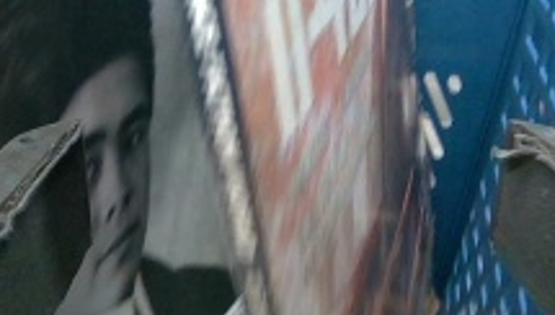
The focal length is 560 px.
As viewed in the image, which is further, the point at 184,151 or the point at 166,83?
the point at 184,151

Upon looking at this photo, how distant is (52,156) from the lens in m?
0.083

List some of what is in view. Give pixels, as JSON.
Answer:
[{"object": "red-covered magazine", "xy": [318, 130]}]

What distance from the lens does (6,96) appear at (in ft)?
0.483

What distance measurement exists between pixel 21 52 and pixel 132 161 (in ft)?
0.280

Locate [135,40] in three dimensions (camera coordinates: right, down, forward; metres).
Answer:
(-0.055, -0.046, 0.212)

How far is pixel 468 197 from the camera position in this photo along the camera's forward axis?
0.290 m

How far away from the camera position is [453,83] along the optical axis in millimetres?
265

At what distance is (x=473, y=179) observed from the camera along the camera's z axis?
11.29 inches

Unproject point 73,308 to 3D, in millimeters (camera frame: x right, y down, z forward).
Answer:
(-74, 55, 203)

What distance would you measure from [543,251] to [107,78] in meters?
0.154

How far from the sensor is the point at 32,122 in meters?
0.160

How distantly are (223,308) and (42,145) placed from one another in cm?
22.1

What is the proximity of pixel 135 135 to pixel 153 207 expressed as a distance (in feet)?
0.132

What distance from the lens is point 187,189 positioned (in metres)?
0.278

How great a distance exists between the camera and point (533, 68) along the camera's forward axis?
21.4 centimetres
